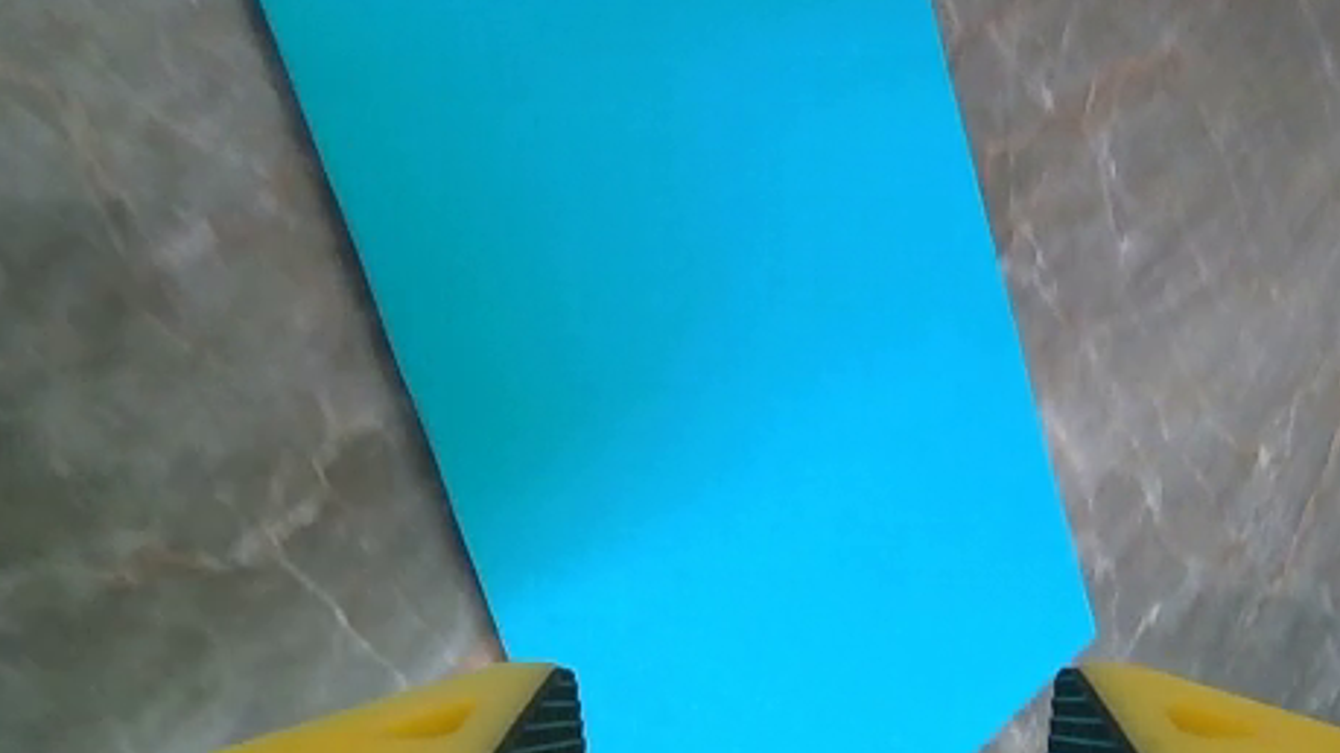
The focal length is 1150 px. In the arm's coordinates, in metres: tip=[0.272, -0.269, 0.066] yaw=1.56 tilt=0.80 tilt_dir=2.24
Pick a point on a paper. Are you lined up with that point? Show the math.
Paper: at (611, 173)
Spot straight below the gripper: (534, 592)
Offset right in the image: about 0.010 m
Offset up in the image: about 0.050 m
Image right, in the arm's axes = (cos(yaw), sin(yaw)) = (cos(1.56), sin(1.56)) = (0.011, 1.000)
Image up, in the arm's axes = (-sin(yaw), cos(yaw)) = (-1.000, 0.011)
Move = offset right * image right + offset up * image up = 0.010 * (0.011, 1.000) + 0.050 * (-1.000, 0.011) = (-0.050, 0.011) m
Target = tip + move = (0.272, -0.269) + (-0.050, 0.011) = (0.222, -0.258) m
Length of the move = sqrt((-0.050)^2 + 0.011^2) = 0.051 m
Lined up (within 0.02 m)? 0.051 >= 0.02, so no
